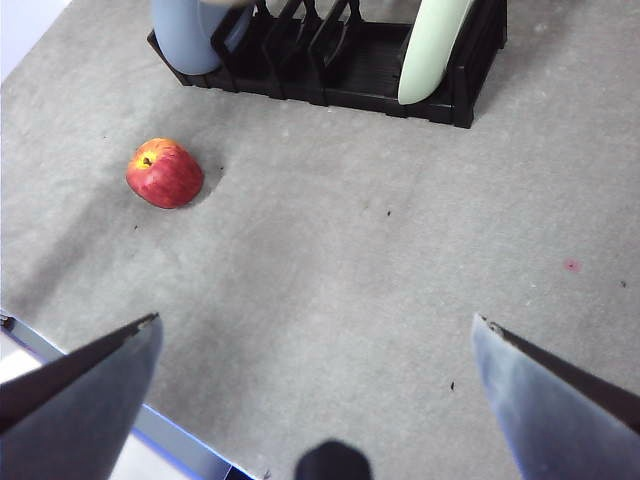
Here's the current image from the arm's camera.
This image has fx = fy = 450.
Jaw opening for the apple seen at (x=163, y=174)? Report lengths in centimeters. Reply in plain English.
That'd be about 7.5 centimetres.
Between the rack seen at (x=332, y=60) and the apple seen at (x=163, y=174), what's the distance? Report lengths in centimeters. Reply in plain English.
roughly 22.3 centimetres
